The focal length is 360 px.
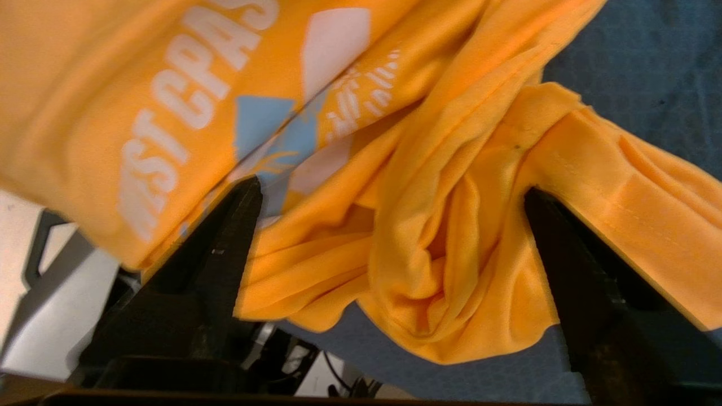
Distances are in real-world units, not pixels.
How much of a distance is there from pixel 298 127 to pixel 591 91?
0.385 feet

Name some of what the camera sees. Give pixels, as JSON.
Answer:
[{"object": "garment", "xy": [452, 225]}]

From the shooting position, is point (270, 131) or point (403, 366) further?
point (403, 366)

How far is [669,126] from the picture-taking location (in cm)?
14.9

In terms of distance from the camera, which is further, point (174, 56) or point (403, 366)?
point (403, 366)

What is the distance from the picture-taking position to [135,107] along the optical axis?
131 millimetres

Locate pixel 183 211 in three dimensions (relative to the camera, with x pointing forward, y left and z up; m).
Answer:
(0.142, 0.071, -0.002)

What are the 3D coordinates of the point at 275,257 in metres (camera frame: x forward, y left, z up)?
(0.145, 0.035, -0.021)

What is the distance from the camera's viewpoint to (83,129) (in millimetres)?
134

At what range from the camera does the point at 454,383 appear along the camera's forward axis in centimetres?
19.1

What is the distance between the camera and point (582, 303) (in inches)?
3.34

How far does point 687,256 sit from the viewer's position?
0.421 feet

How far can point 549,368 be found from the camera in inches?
7.34

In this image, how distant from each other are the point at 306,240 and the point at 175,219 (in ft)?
0.172

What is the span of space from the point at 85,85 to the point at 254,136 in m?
0.065

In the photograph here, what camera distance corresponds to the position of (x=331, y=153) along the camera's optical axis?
0.136 metres

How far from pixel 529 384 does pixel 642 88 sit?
0.153 metres
